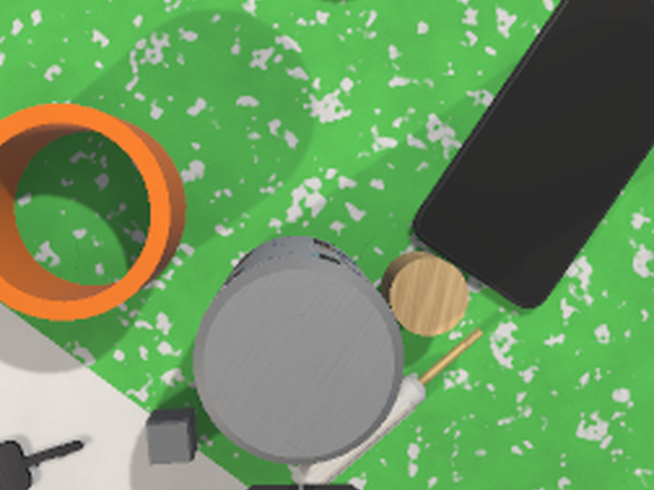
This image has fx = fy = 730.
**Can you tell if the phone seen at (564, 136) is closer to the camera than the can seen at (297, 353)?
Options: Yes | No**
No

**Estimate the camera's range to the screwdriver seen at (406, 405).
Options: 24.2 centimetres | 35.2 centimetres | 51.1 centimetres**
35.2 centimetres

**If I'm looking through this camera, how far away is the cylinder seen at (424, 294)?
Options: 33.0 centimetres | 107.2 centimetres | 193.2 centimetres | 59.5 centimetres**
33.0 centimetres

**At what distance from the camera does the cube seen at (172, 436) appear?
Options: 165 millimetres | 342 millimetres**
342 millimetres

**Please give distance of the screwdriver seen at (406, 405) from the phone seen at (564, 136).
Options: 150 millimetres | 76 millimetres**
150 millimetres

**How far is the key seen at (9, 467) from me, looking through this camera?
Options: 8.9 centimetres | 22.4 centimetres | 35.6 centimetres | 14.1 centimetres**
35.6 centimetres

